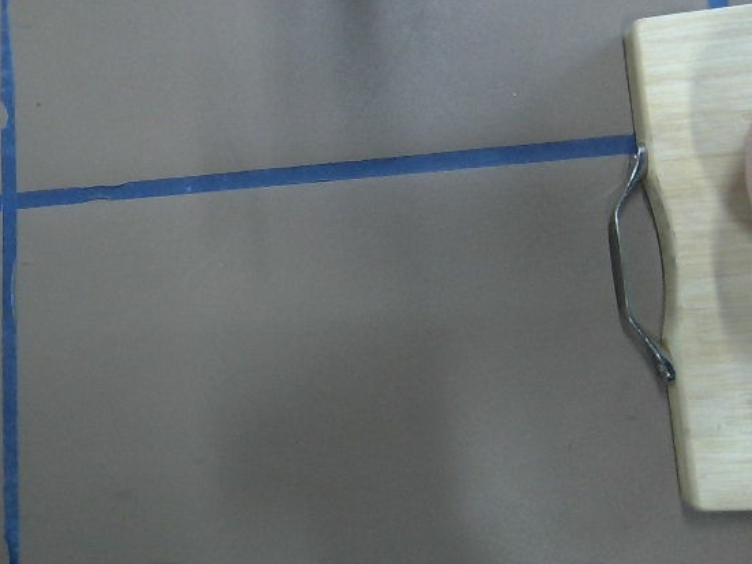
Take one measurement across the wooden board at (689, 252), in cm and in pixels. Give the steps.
True span ≈ 23.8 cm
Endpoints: (689, 12), (689, 503)
Span in pixels = 503 - 12 = 491 px
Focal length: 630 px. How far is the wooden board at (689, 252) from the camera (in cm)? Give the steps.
Distance from the camera = focal length × true span / span in pixels = 630 × 23.8 / 491 = 30.5 cm
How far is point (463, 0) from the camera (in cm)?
34.7
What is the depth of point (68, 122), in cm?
37.9
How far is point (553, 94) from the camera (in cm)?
33.6
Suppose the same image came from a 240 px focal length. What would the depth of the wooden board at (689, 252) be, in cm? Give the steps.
Distance from the camera = focal length × true span / span in pixels = 240 × 23.8 / 491 = 11.6 cm
